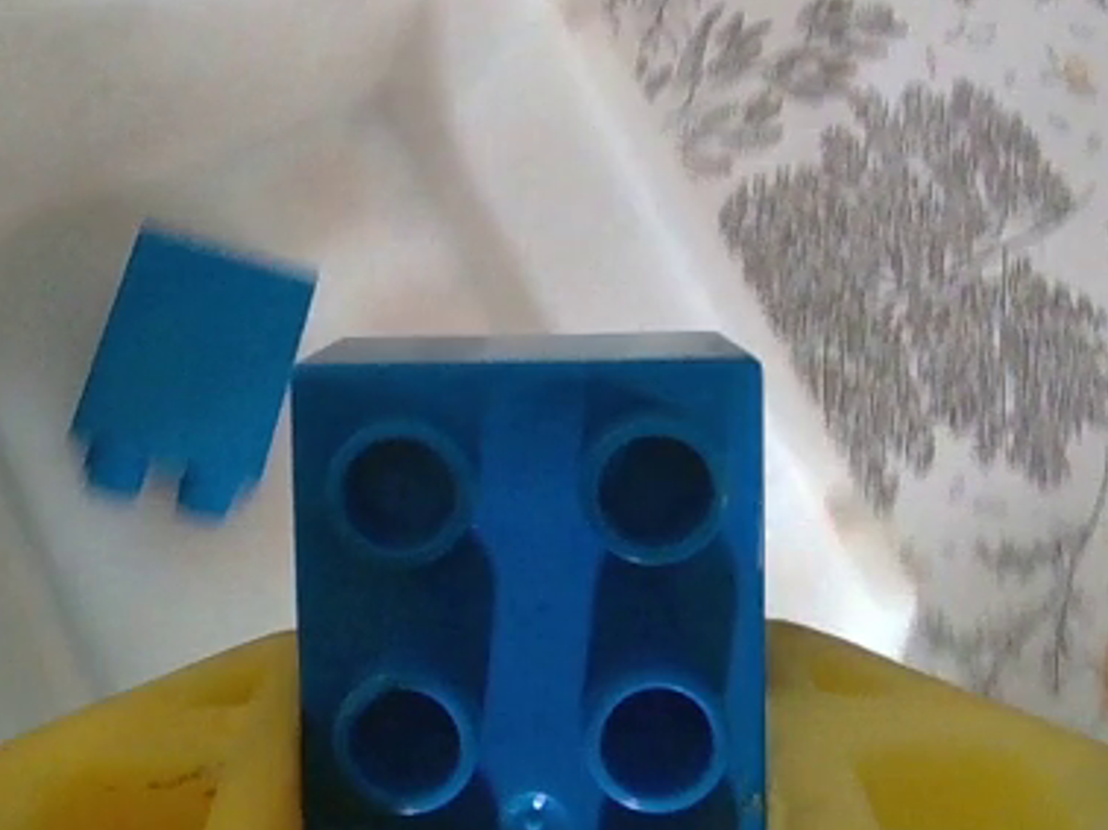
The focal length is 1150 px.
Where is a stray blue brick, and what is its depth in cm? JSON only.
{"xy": [186, 388], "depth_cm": 19.0}
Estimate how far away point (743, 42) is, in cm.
29.0
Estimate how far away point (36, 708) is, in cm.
13.2
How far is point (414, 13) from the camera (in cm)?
21.4
